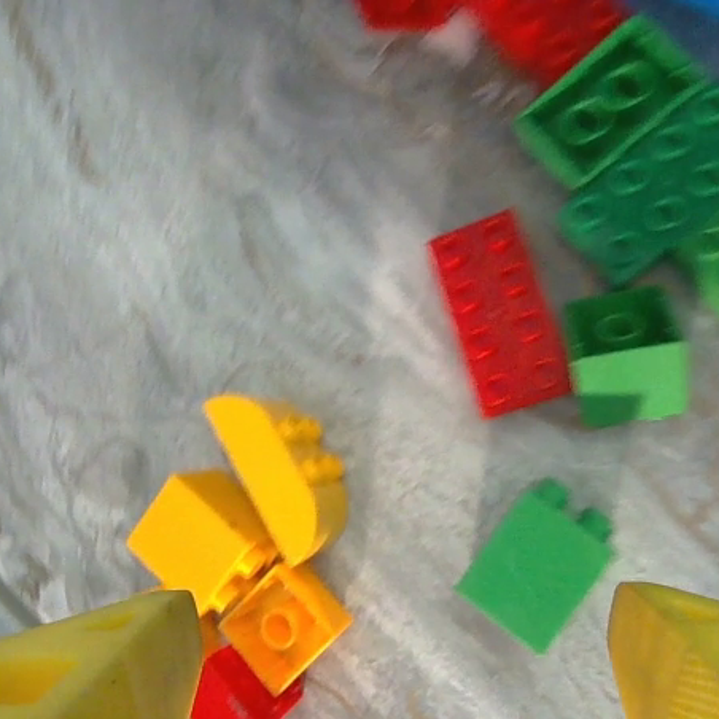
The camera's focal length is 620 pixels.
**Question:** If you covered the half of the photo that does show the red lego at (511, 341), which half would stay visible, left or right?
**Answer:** left

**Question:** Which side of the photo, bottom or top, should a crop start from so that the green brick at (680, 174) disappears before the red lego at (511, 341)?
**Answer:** top

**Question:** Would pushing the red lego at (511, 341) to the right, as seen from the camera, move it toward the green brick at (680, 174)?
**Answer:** yes

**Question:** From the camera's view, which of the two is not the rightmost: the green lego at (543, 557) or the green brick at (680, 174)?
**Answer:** the green lego

